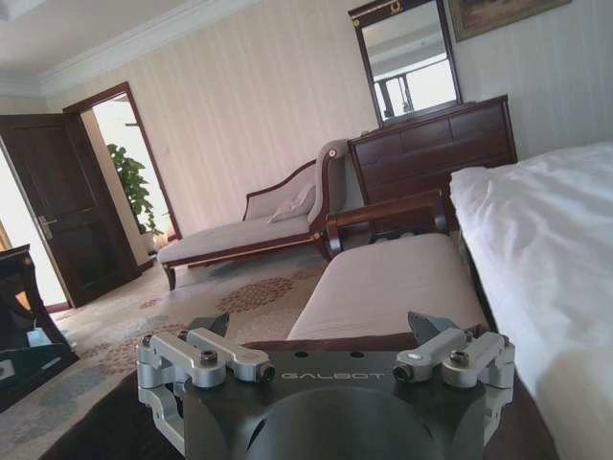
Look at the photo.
Which sits further from the lens, the spot at pixel <297, 251> or the spot at pixel <416, 276>? -> the spot at pixel <297, 251>
How far apart are the spot at pixel <514, 325> and the spot at pixel <571, 143> in real space, point to point? No need to be exact. -> 3.3 metres
How far does the spot at pixel <514, 325> lie from the point of view of this shot? No need to be exact. -> 0.4 metres
I need to know if the spot at pixel <331, 163> is closer than 7 metres to the camera. (Y/N) -> Y
whether the spot at pixel <535, 225> is farther from the viewer than the spot at pixel <571, 143>
(Y/N) -> N
Tell me the distance from the viewpoint to the spot at pixel <469, 76>. No need to be exact. -> 3.0 metres
Quick check: how far is the spot at pixel <331, 163> from the spot at pixel <469, 76>? No need to be exact. -> 1.4 metres
